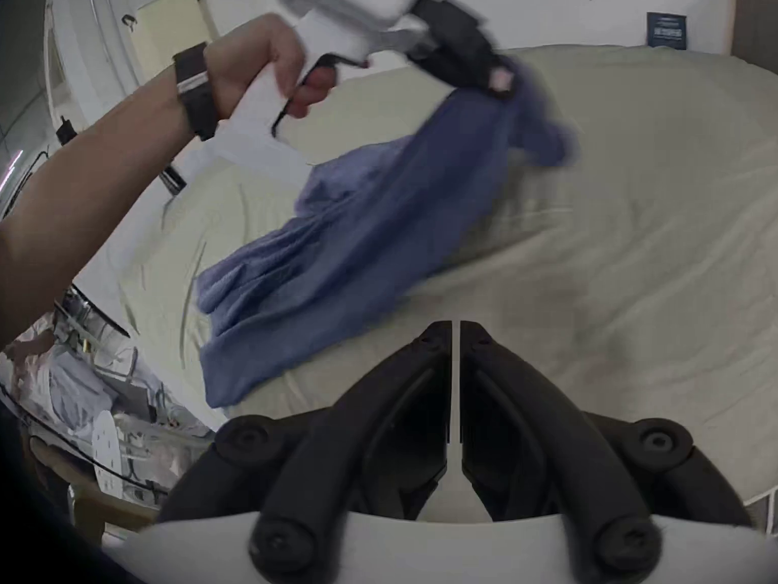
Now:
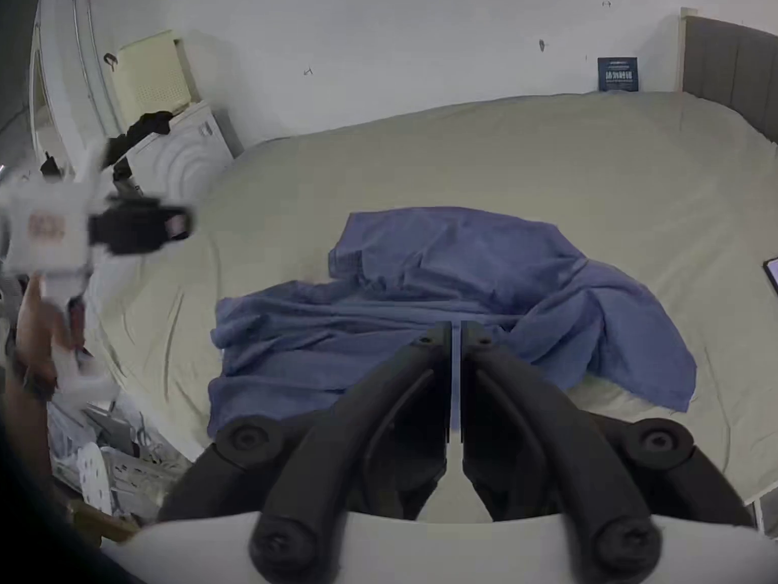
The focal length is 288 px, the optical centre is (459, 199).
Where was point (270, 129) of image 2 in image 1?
hidden
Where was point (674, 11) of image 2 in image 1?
out of view
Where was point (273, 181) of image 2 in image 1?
[305, 123]
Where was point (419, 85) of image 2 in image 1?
hidden
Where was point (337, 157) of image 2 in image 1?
[374, 97]
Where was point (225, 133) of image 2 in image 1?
hidden
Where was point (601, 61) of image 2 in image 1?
[651, 15]
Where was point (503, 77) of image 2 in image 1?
[549, 25]
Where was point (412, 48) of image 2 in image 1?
out of view
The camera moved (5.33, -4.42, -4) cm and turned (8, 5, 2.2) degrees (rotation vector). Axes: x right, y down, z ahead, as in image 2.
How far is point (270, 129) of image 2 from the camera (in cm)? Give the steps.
Same point in image 1: hidden, so can't triangulate
Estimated depth ≈ 124.1 cm
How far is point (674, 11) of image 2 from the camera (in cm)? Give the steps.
Same point in image 1: out of view, so can't triangulate
Estimated depth ≈ 76.9 cm
